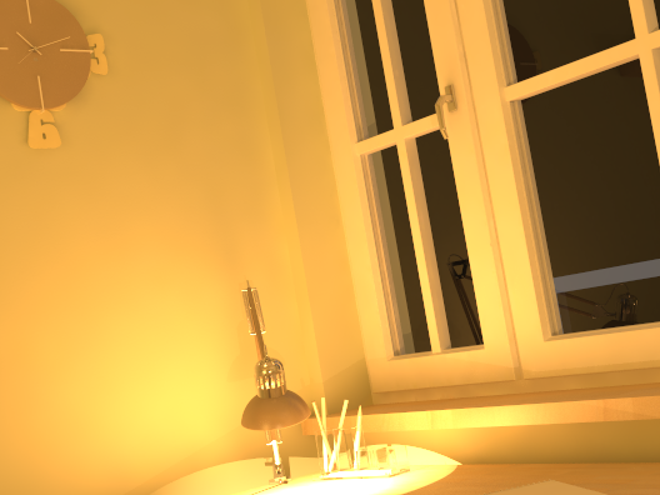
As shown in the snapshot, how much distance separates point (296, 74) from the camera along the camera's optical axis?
286cm

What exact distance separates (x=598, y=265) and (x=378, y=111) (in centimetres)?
75

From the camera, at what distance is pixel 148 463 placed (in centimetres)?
250

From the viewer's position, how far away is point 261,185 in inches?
110

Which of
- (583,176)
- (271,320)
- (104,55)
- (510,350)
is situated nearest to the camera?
(583,176)

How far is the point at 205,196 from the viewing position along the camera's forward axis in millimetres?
2703

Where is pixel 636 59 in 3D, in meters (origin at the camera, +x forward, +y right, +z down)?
(2.12, 0.59, -0.36)

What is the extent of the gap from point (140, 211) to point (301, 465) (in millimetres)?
740

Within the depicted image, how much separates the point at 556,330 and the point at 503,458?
0.96 feet

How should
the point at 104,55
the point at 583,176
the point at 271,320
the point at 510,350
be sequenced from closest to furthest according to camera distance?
the point at 583,176, the point at 510,350, the point at 104,55, the point at 271,320

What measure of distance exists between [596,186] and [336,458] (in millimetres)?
829

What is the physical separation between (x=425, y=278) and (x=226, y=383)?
537mm

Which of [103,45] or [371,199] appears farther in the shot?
[371,199]

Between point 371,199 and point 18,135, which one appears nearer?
point 18,135

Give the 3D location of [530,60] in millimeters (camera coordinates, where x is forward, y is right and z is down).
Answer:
(2337, 426, -396)

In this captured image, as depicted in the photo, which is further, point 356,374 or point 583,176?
point 356,374

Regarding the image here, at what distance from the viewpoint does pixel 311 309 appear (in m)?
2.77

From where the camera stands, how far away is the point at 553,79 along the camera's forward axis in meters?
2.27

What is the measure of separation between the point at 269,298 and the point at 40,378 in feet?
2.04

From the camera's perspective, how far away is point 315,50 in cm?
291

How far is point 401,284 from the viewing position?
272 centimetres

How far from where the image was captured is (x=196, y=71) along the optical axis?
2746 millimetres

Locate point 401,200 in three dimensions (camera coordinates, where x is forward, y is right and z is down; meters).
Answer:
(2.70, 0.18, -0.11)
